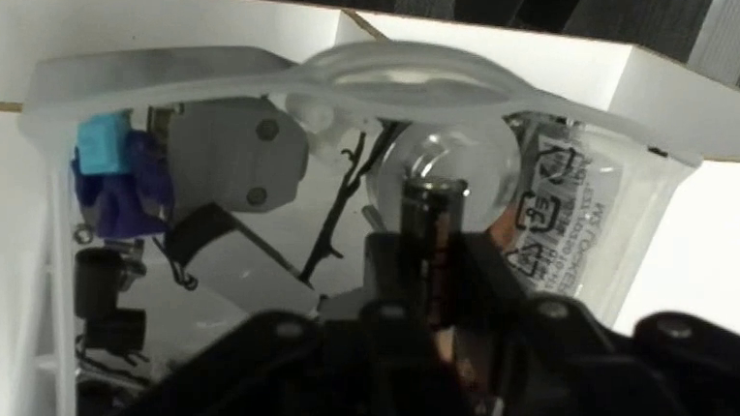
Which one's nearer, the surface at column 213, row 345 or the surface at column 693, row 310?
Answer: The surface at column 213, row 345.
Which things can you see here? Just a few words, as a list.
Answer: Battery, gripper, translucent bin, printed plastic bag, twig-like piece, blue and purple item, grey part
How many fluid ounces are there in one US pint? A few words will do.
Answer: 16 fluid ounces
Determine the distance from the battery located at column 435, row 229 to the surface at column 213, row 345.
Answer: 6.4 centimeters.
Say which is more distant from the camera: the battery located at column 435, row 229 or the surface at column 322, row 337.
Answer: The battery located at column 435, row 229.
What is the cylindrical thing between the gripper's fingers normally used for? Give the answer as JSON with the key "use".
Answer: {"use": "powering small electronic devices"}
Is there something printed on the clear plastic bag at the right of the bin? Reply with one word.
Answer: Yes
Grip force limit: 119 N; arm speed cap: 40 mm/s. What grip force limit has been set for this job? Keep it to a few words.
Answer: 119 N
